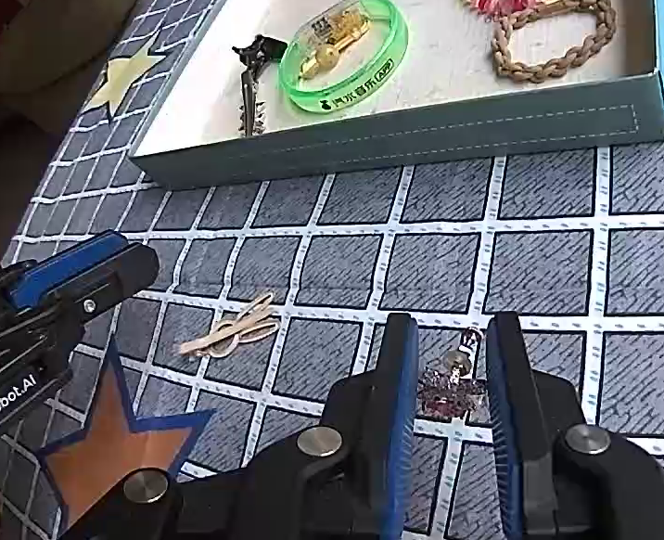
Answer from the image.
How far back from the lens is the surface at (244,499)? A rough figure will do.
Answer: 7 centimeters
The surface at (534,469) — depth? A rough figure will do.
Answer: 7 centimeters
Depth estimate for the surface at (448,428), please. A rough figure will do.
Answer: 18 centimeters
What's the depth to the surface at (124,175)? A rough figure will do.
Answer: 40 centimeters
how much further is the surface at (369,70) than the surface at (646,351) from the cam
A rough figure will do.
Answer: 11 centimeters
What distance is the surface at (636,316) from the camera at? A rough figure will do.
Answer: 16 centimeters
